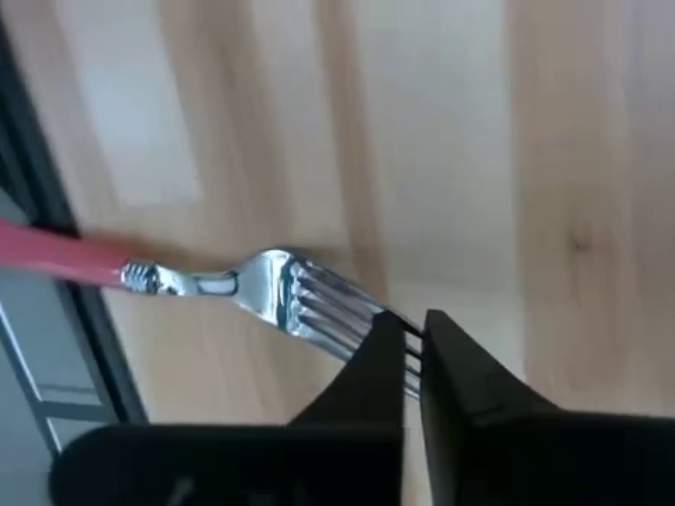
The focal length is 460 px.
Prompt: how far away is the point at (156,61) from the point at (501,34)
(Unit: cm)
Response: 8.7 cm

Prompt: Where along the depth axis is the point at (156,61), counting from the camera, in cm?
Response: 12.1 cm

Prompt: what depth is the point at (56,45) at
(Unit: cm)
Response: 12.9 cm

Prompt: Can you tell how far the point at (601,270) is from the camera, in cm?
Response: 10.5 cm

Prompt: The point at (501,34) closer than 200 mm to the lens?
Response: yes

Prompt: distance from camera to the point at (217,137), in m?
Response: 0.123 m

